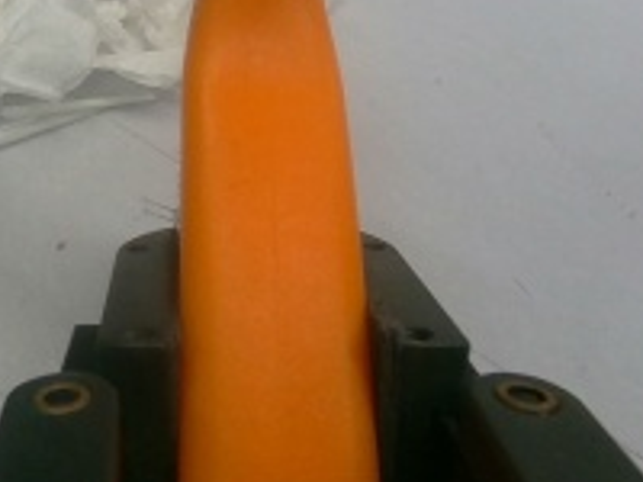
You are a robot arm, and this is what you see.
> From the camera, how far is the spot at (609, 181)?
From where the picture was taken, the spot at (609, 181) is about 0.241m away.
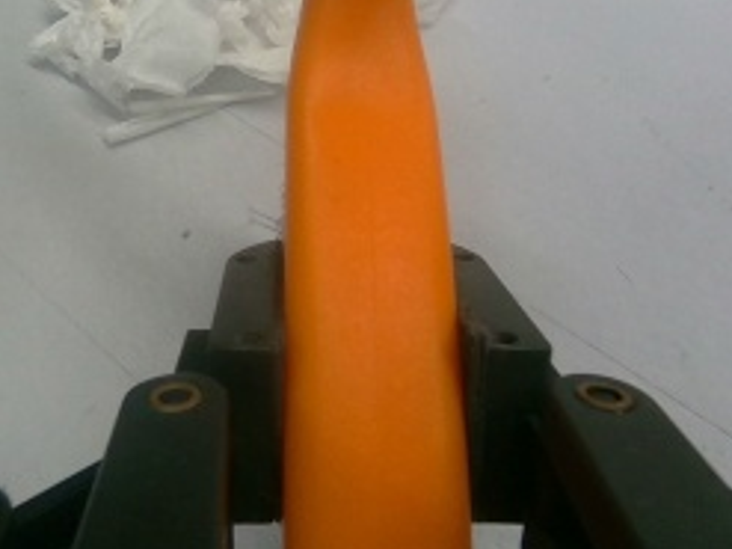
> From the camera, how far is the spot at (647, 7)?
From where the picture was taken, the spot at (647, 7) is about 0.261m away.
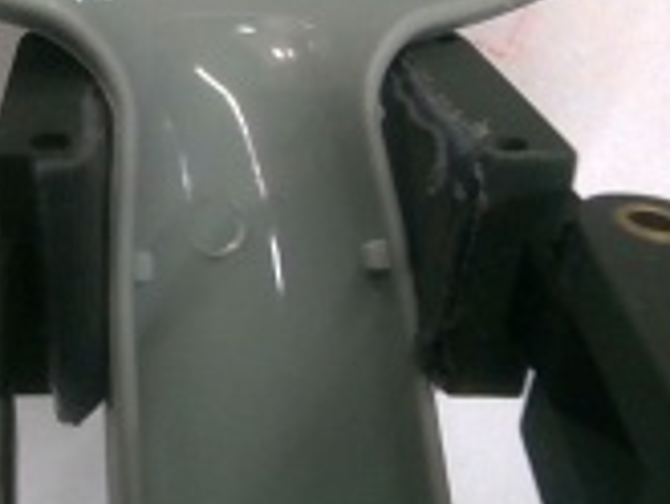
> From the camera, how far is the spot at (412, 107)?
From where the picture was taken, the spot at (412, 107) is about 0.090m away.
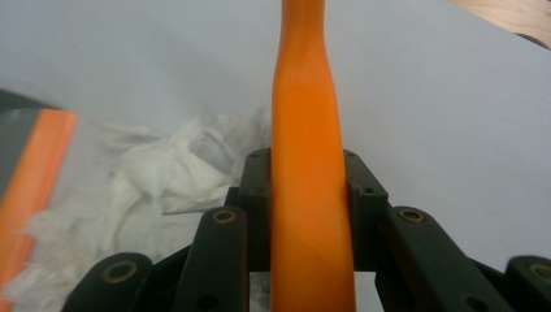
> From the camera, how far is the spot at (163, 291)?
From where the picture was taken, the spot at (163, 291) is about 0.063m away.
